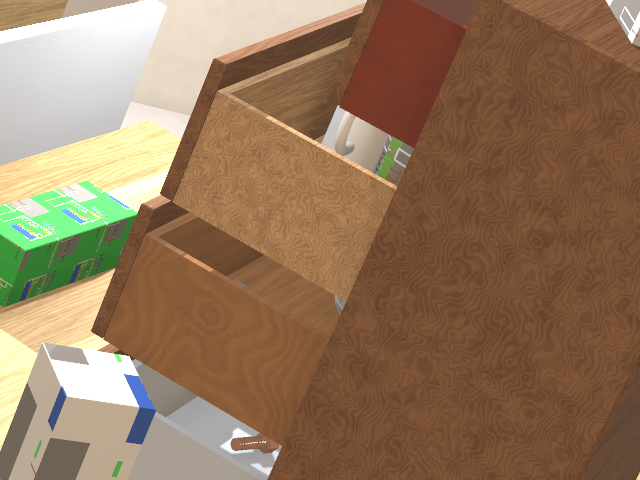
[INFO] sensor-to-bolt seen at (254, 443) distance: 2.10 m
[INFO] the box seen at (59, 239) depth value: 2.23 m
[INFO] the surface at (212, 257) z-depth: 2.02 m
[INFO] the bolt seen at (254, 443)–the box seen at (59, 239) distance: 0.30 m
[INFO] the surface at (79, 475) depth value: 1.73 m
[INFO] distance from camera to the surface at (143, 422): 1.72 m
